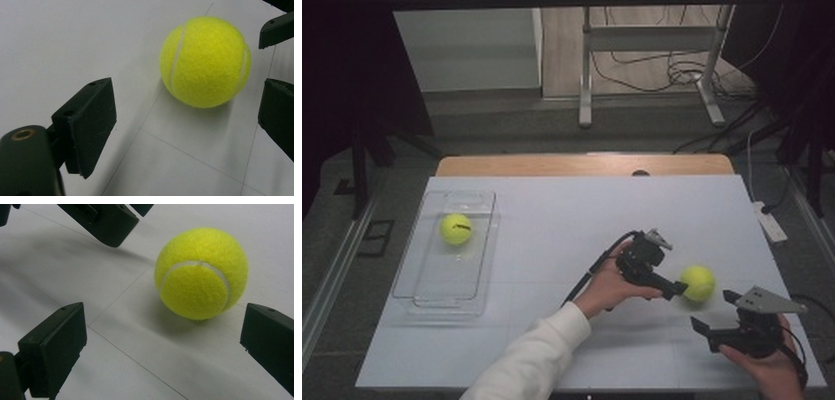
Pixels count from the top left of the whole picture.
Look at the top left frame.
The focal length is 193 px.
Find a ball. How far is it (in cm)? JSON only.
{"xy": [205, 62], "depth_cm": 11.9}
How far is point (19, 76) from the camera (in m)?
0.14
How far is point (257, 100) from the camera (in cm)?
19.4
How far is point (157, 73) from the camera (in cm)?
17.5
